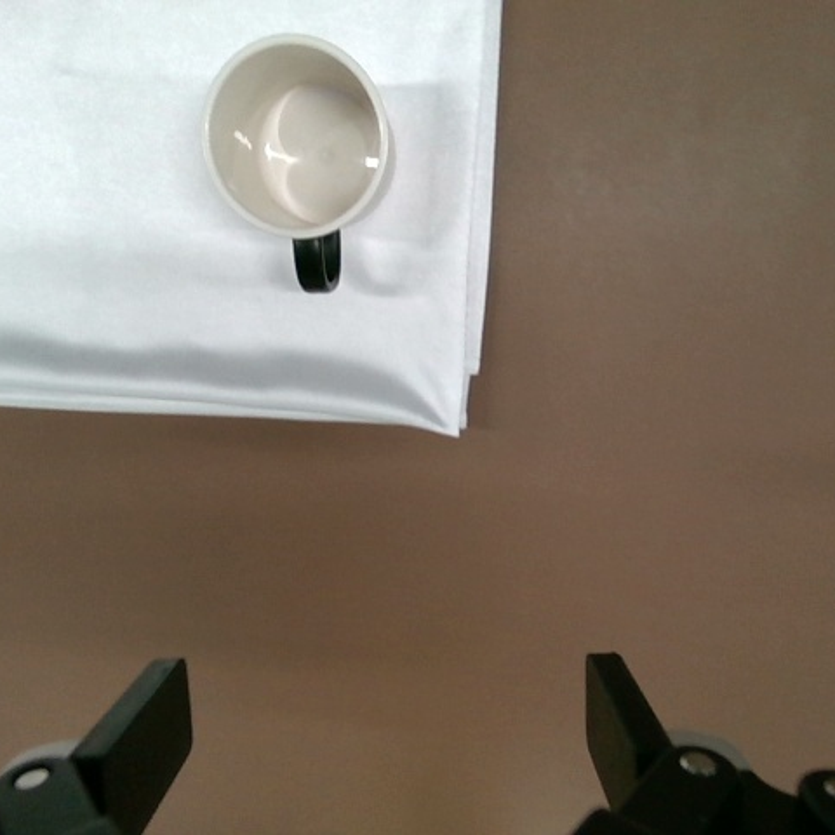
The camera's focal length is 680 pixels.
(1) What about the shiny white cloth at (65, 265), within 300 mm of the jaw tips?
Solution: No
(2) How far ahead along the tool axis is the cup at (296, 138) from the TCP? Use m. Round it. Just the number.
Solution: 0.27
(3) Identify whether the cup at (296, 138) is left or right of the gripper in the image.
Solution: left
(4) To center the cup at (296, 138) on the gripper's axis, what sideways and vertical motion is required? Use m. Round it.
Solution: left by 0.07, up by 0.20
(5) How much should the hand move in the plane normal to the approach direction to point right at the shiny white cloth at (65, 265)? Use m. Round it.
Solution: left by 0.23, up by 0.13
